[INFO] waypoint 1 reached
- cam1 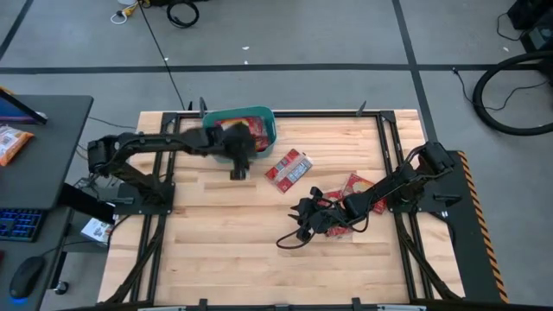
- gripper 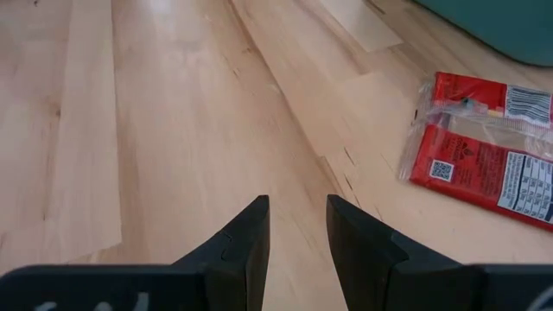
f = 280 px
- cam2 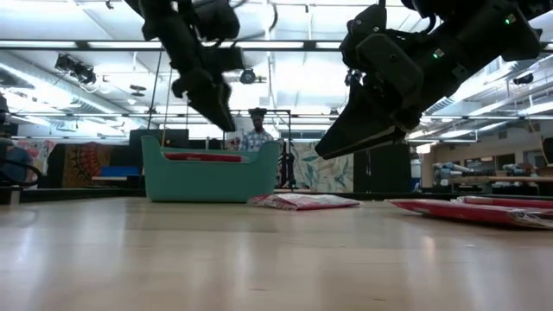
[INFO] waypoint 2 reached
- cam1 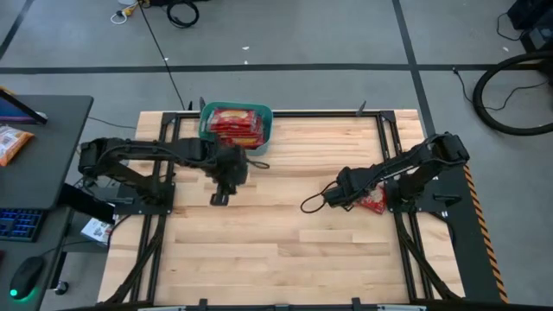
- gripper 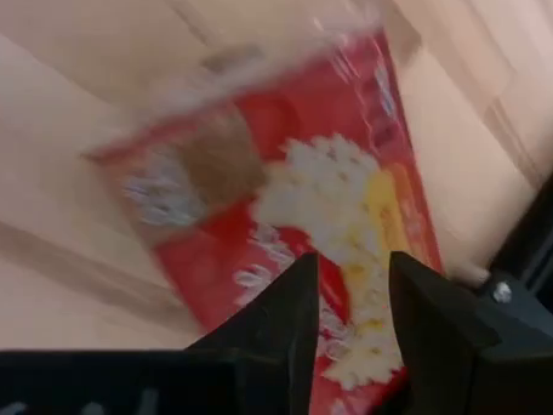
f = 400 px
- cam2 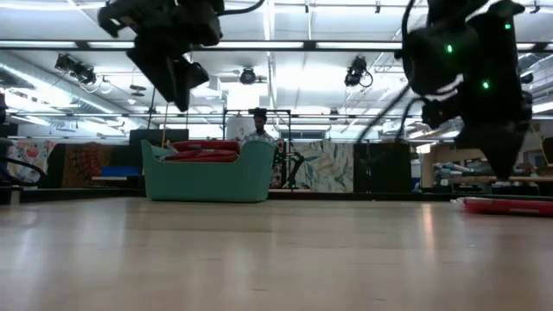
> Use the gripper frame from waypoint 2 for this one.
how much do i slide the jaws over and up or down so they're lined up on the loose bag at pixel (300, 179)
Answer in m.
Left: 0.017 m, up: 0.016 m.
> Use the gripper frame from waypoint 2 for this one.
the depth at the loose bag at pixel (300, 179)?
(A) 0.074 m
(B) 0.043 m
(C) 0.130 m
C
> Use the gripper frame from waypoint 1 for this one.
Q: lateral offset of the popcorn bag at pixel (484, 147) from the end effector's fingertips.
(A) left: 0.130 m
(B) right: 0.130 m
B
